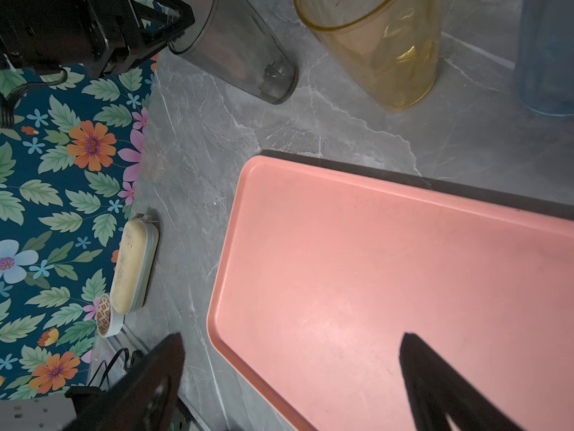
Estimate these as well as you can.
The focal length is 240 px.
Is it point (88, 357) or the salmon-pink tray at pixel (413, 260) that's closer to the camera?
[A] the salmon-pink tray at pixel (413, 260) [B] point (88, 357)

[A]

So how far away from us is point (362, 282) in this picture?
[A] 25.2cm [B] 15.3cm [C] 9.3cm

[A]

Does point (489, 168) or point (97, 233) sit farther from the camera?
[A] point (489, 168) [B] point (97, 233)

[B]

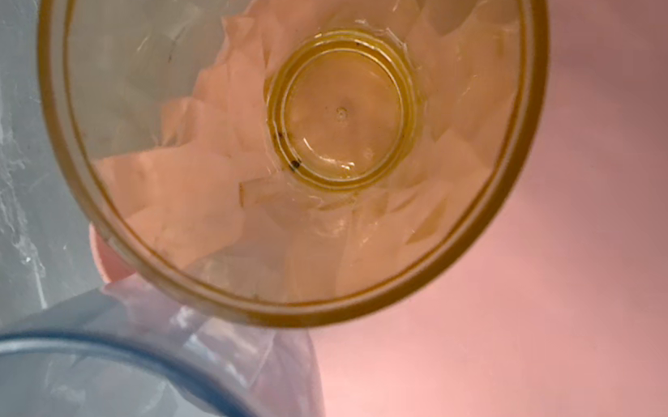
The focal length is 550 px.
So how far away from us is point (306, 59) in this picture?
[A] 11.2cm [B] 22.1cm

[B]

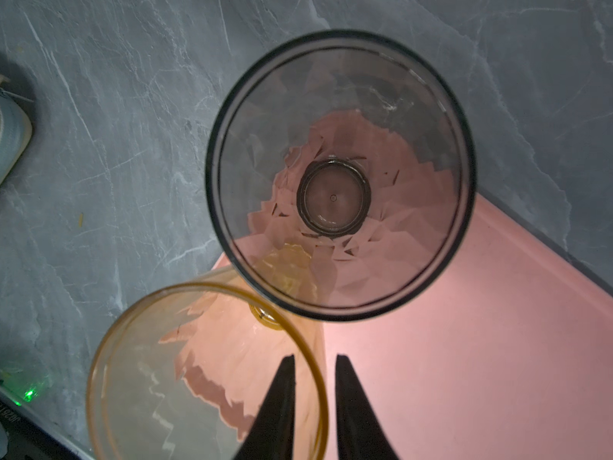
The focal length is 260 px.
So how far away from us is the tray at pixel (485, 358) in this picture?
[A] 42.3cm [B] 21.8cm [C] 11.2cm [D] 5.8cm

[B]

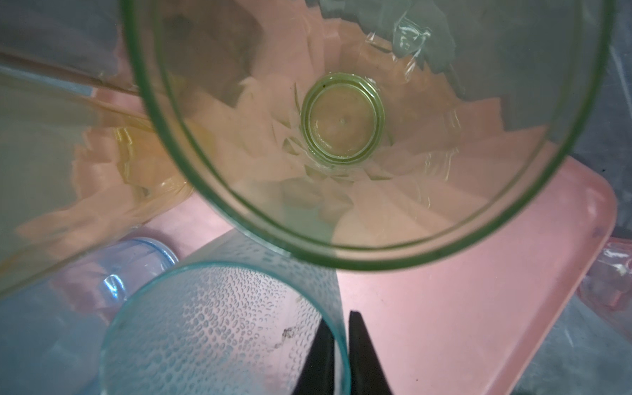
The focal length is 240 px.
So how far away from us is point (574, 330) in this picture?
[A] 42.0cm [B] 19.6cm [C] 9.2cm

[B]

